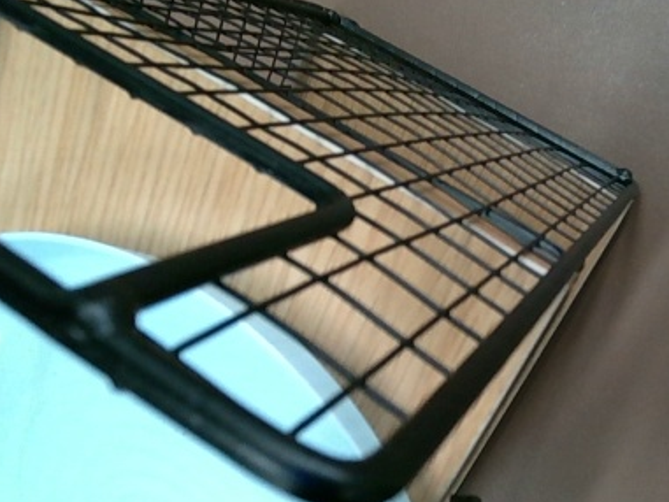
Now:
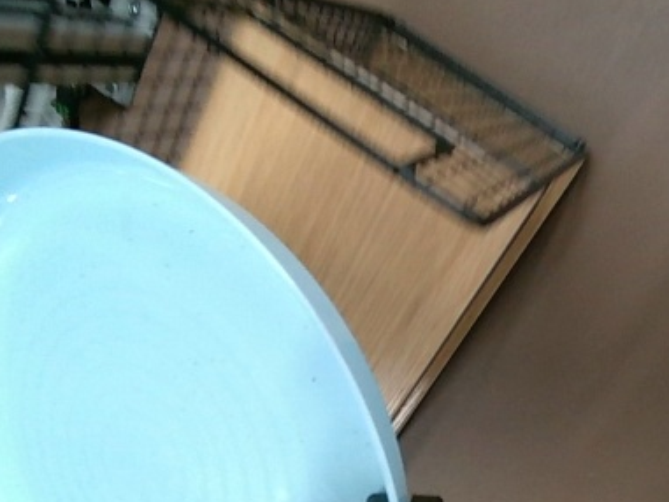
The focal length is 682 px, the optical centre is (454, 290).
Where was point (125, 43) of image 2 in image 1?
out of view
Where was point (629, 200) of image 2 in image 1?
out of view
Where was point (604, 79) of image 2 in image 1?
[653, 78]
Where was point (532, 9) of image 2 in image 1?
out of view
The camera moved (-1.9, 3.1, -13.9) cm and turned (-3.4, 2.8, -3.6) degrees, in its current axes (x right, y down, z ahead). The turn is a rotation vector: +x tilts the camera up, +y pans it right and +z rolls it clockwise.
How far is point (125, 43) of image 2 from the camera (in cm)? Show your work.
Match in image 1: out of view, so can't triangulate
Estimated depth ≈ 47.2 cm
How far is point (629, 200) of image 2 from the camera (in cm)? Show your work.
Match in image 1: out of view, so can't triangulate
Estimated depth ≈ 42.5 cm
